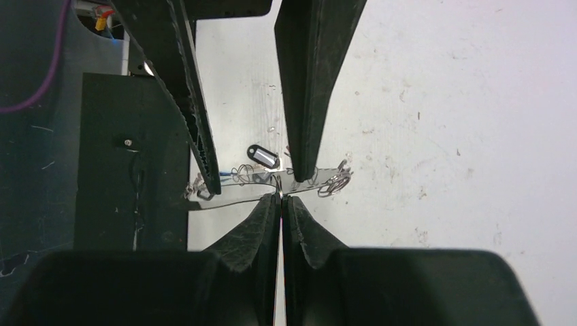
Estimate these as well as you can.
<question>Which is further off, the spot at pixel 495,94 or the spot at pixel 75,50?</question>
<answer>The spot at pixel 495,94</answer>
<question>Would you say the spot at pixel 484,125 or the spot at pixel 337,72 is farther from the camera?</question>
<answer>The spot at pixel 484,125</answer>
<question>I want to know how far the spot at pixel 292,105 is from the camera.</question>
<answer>12.0 cm</answer>
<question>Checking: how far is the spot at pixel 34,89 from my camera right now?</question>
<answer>35.9 cm</answer>
